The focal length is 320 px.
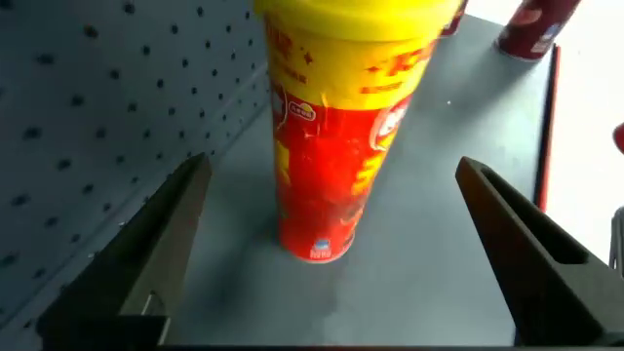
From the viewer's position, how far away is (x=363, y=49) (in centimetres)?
10.2

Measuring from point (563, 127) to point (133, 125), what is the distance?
0.45 m

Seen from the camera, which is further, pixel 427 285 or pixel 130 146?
pixel 427 285

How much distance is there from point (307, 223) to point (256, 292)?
0.08m

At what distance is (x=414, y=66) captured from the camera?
0.12 m

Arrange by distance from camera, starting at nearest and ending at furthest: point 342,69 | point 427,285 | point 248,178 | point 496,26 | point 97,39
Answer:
1. point 342,69
2. point 97,39
3. point 427,285
4. point 248,178
5. point 496,26

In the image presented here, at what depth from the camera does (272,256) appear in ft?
0.87

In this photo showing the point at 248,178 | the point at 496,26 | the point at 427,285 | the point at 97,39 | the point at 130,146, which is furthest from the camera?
the point at 496,26

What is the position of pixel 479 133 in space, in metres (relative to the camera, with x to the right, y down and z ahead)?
(0.189, -0.058, 0.354)

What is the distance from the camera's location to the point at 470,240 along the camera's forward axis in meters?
0.28

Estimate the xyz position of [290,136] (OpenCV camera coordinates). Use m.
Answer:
(-0.009, -0.023, 0.148)

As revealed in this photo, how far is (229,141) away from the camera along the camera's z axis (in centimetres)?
32.1

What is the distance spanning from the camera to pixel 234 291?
9.86 inches

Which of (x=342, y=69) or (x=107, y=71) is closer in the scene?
(x=342, y=69)

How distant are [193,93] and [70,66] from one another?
95mm

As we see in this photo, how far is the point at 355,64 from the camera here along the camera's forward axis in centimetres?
10.6

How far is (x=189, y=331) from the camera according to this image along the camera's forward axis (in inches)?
9.17

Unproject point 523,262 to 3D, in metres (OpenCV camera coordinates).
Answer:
(0.058, 0.021, 0.087)

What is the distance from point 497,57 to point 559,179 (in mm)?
209

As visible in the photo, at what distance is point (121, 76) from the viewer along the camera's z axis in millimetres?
187

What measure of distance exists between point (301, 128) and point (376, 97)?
0.04 meters

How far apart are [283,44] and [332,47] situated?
0.80 inches

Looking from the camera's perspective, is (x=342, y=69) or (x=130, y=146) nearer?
(x=342, y=69)
